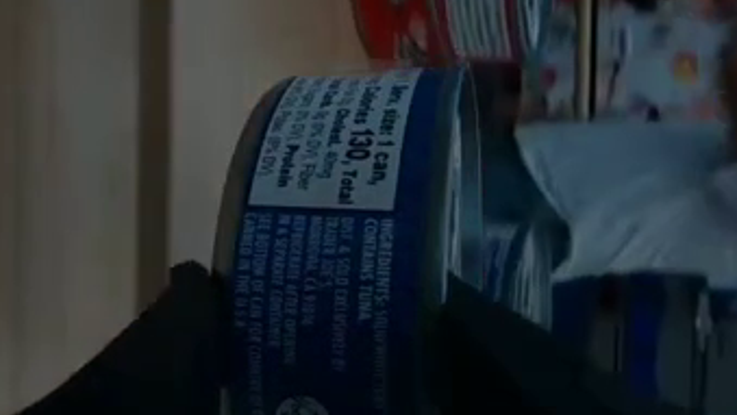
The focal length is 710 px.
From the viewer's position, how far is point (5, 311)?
302 millimetres

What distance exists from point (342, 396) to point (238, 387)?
0.014m

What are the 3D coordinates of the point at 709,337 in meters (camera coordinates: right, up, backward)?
(1.845, -0.712, -4.272)

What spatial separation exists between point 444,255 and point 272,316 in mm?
24

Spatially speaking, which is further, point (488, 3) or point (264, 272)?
point (488, 3)

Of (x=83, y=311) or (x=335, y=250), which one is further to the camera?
(x=83, y=311)

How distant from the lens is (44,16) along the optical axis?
31.3cm

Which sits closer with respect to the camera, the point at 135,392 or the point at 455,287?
the point at 135,392

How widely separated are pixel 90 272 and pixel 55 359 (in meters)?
0.047

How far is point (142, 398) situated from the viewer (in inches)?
2.49

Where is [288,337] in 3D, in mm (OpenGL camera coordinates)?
(-11, -17, -92)

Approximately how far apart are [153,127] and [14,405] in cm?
20.3

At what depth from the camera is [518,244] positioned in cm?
30.4

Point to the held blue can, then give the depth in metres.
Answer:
(342, 292), 0.092 metres

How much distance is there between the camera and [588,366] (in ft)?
0.257

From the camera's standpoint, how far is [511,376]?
0.246ft

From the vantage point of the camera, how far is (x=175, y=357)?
0.238ft

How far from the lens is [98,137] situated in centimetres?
35.4
